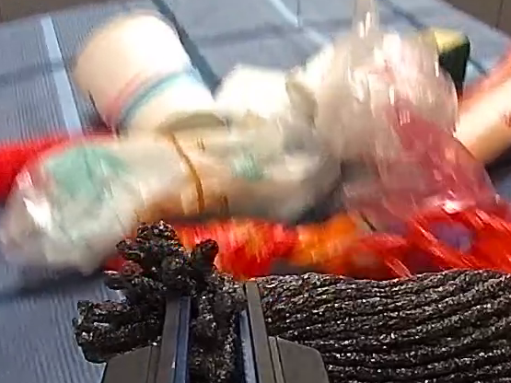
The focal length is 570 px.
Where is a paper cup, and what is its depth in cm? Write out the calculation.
Position in the image: (136, 72)
Edge pixels: (96, 110), (188, 58)
Size in the image = √((188 - 96)² + (110 - 58)²) = 106 px
Real size ≈ 6.0 cm
Depth = focal length · real size / size in the image = 570 · 6.0 / 106 = 32.3 cm
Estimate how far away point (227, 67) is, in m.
0.418
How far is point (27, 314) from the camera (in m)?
0.248
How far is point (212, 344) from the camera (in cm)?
11.5
